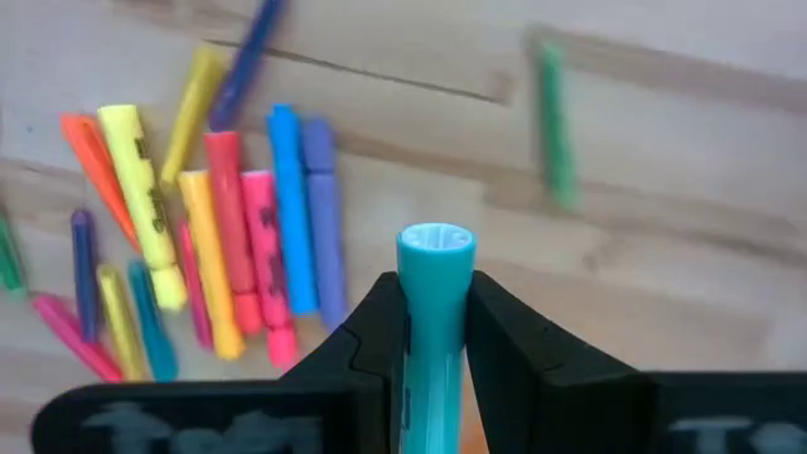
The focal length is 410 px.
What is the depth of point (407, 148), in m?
0.230
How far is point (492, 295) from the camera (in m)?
0.091
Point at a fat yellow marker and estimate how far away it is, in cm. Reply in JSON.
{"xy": [208, 68], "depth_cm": 22.1}
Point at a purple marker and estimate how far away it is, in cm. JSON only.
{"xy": [318, 133], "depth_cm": 21.7}
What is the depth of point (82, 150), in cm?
23.2
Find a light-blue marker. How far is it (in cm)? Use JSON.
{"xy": [435, 245], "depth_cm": 9.0}
